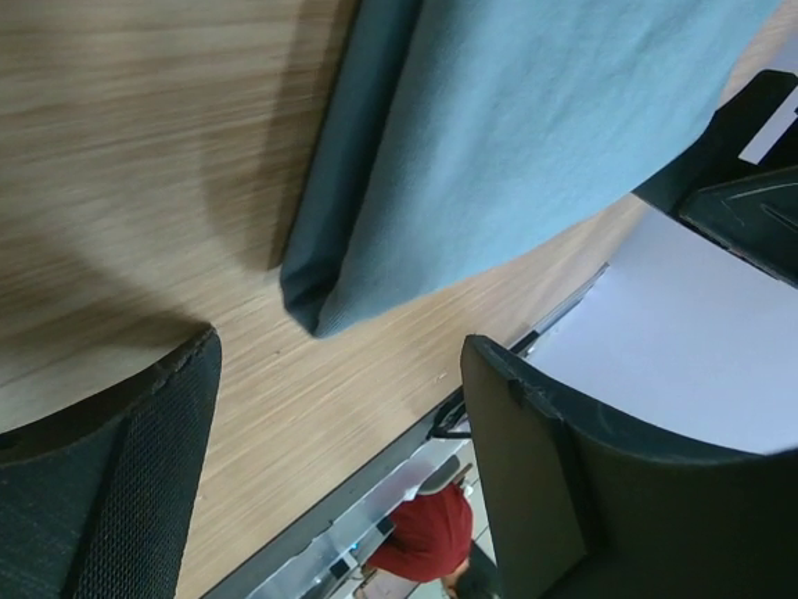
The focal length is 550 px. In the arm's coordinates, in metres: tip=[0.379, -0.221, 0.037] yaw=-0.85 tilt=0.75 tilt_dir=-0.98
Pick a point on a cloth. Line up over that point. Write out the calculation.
Cloth: pixel (525, 72)
Going straight down, the gripper lands at: (312, 305)
Offset right in the picture ≈ 0.047 m
Offset up in the picture ≈ 0.064 m
Picture right, in the arm's axes = (cos(yaw), sin(yaw)) = (cos(-0.85), sin(-0.85)) = (0.660, -0.751)
Picture up, in the arm's axes = (-sin(yaw), cos(yaw)) = (0.751, 0.660)
Move = offset right · picture right + offset up · picture up = 0.047 · (0.660, -0.751) + 0.064 · (0.751, 0.660) = (0.079, 0.007) m
Target = tip + move = (0.379, -0.221) + (0.079, 0.007) = (0.458, -0.214) m
Distance to move = √(0.079² + 0.007²) = 0.079 m
Lined up already (within 0.02 m)? 0.079 ≥ 0.02, so no
